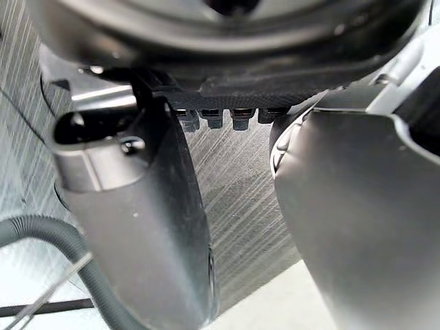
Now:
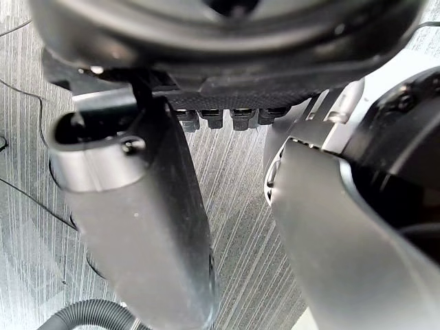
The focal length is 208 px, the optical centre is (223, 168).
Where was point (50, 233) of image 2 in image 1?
[22, 146]
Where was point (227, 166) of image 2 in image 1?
[227, 138]
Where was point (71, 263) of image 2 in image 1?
[36, 184]
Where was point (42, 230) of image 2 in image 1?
[14, 141]
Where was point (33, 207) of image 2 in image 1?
[12, 113]
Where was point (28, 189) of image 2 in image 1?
[12, 93]
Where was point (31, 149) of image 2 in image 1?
[27, 50]
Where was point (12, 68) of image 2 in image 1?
out of view
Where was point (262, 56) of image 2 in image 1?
on the gripper
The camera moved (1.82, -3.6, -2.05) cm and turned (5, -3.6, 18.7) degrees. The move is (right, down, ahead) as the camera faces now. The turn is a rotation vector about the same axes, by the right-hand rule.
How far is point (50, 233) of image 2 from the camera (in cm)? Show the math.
In image 1: (22, 146)
Lens distortion: small
Without the rotation = (22, 146) rotated by (-5, 3.6, -18.7) degrees = (50, 225)
Parallax in y = 225 - 233 = -8 px, too small to triangulate
Depth by eye ≈ 83.2 cm
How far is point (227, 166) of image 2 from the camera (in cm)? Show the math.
In image 1: (227, 138)
Lens distortion: small
Without the rotation = (227, 138) rotated by (-5, 3.6, -18.7) degrees = (233, 154)
Parallax in y = 154 - 166 = -12 px
Pixels from centre = 154 - 168 = -14 px
Depth = (focal length × move down - pixels from centre × move ahead) / parallax = (208 × (-3.6) - (-14) × (-2.05)) / (-12) = (-748.8 - 28.7) / (-12) = -777.5 / (-12) = 64.8 cm
